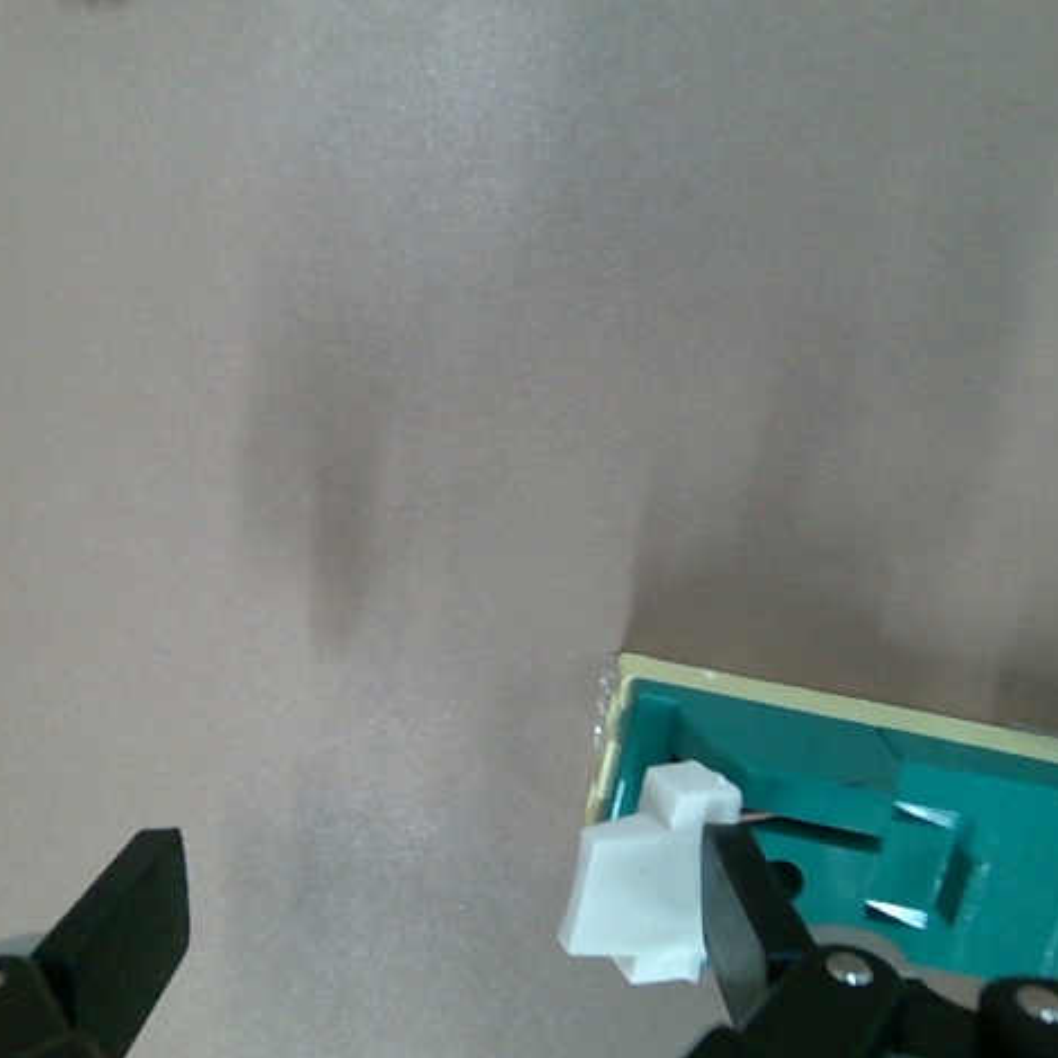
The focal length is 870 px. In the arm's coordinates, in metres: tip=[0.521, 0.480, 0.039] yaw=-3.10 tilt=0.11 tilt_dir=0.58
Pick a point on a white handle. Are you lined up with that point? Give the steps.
White handle: pixel (642, 892)
Spot straight below the gripper: (468, 752)
Gap right in the image ≈ 0.036 m
Gap up in the image ≈ -0.001 m
Image right, in the arm's axes = (cos(yaw), sin(yaw)) = (cos(-3.10), sin(-3.10)) = (-0.999, -0.042)
Image up, in the arm's axes = (-sin(yaw), cos(yaw)) = (0.042, -0.999)
Move = gap right * image right + gap up * image up = 0.036 * (-0.999, -0.042) + (-0.001) * (0.042, -0.999) = (-0.036, -0.001) m
Target = tip + move = (0.521, 0.480) + (-0.036, -0.001) = (0.485, 0.479) m
Distance to move = sqrt((-0.036)^2 + (-0.001)^2) = 0.036 m
Lined up (within 0.02 m)? 0.036 >= 0.02, so no
